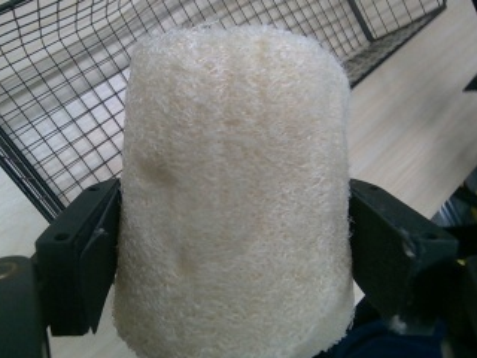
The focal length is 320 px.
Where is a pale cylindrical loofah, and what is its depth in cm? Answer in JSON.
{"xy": [234, 279], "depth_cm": 7.2}
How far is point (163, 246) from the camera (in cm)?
7.6
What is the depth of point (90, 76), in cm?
24.4
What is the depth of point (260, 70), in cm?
7.2
